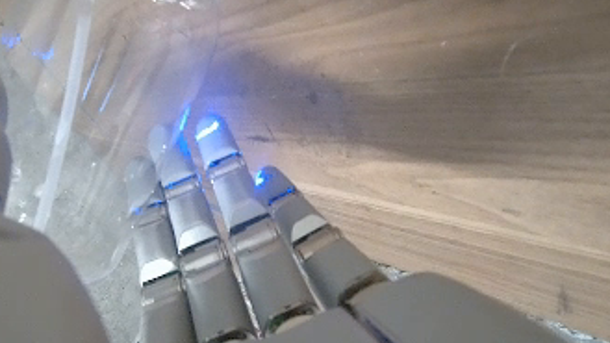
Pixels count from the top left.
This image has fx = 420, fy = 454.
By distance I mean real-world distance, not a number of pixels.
Distance of pixel x=279, y=76 relative to pixel x=245, y=50?

Straight line: 0.8 in.

Quick check: how far is pixel x=573, y=43 from pixel x=573, y=54?

Roughly 0.1 in in a straight line.

Give the depth of pixel x=573, y=54 relative to the camera.

That's 5.2 in.

Which is closest to the camera between pixel x=470, y=17 and pixel x=279, y=76?

Pixel x=470, y=17 is nearer the lens.

Would you say pixel x=481, y=52 or pixel x=245, y=50 is farther from the camera?

It would be pixel x=245, y=50.

How do pixel x=573, y=43 and pixel x=390, y=6 compare, which is closer to the camera?

That would be pixel x=573, y=43.

